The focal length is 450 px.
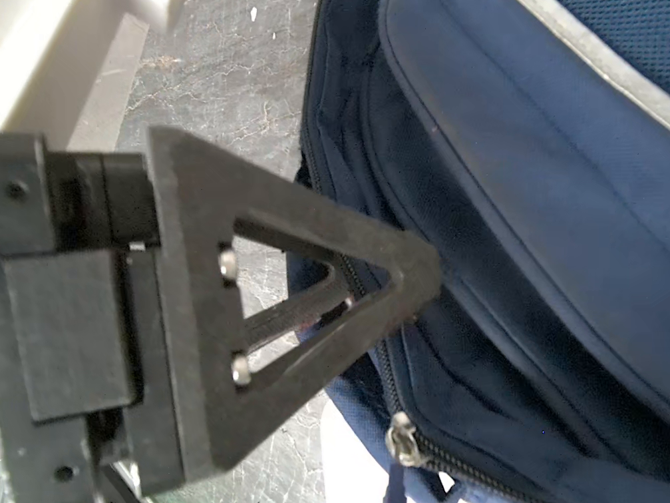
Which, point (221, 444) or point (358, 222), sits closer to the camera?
point (221, 444)

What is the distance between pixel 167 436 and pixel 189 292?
0.092 ft

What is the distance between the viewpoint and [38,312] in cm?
8.9

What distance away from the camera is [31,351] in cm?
8.8

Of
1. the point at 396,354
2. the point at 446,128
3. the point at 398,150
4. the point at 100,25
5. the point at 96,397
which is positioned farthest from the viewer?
the point at 398,150

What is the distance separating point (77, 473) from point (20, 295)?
0.033 meters

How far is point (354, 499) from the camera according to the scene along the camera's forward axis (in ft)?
0.764

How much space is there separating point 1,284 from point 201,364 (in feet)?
0.119

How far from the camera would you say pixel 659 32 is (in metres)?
0.133

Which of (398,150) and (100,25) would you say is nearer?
(100,25)

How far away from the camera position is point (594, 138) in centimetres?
13.7

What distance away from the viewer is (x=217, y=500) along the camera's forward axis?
0.340m

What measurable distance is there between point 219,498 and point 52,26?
322mm

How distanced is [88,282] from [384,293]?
0.235ft

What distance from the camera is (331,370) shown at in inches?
4.64

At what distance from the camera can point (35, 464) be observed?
86 millimetres

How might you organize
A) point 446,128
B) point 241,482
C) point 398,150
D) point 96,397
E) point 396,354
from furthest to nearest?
point 241,482, point 398,150, point 446,128, point 396,354, point 96,397

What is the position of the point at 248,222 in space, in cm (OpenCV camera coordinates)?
(-1.9, -0.6, 11.0)

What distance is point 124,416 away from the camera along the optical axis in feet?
0.304

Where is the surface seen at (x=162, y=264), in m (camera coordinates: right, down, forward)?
(-0.035, 0.003, 0.098)

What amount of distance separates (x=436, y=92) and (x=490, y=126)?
0.026 meters

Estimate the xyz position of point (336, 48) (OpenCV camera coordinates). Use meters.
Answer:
(0.002, -0.081, 0.206)
